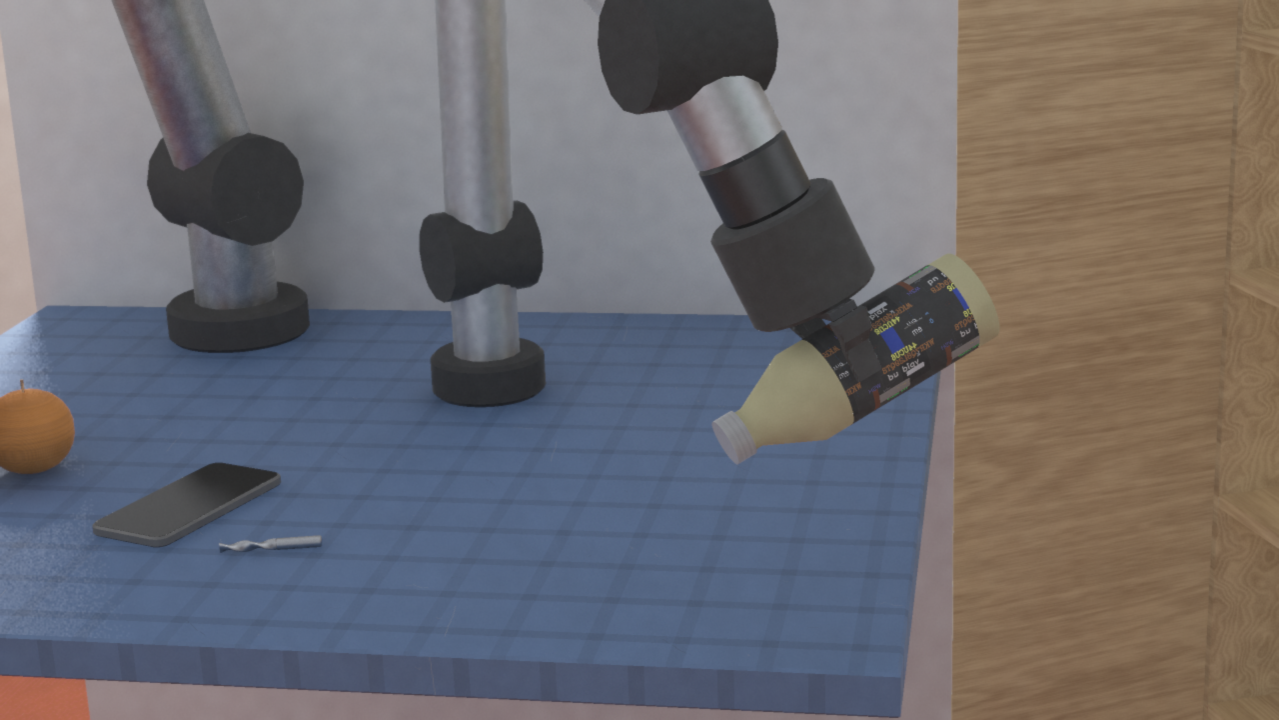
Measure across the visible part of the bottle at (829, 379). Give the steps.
Actual size ≈ 18.7 cm
Opposite edges: (721, 444), (985, 287)
Size in the image = √((985 − 721)² + (444 − 287)²) = 307 px
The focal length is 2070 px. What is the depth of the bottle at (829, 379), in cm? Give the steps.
Distance = focal length × actual size ÷ size in the image = 2070 × 18.7 ÷ 307 = 126.1 cm
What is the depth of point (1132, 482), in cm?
214.4
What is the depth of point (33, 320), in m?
2.035
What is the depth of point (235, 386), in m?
1.810
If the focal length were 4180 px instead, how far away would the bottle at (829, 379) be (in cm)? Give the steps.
Distance = focal length × actual size ÷ size in the image = 4180 × 18.7 ÷ 307 = 254.6 cm
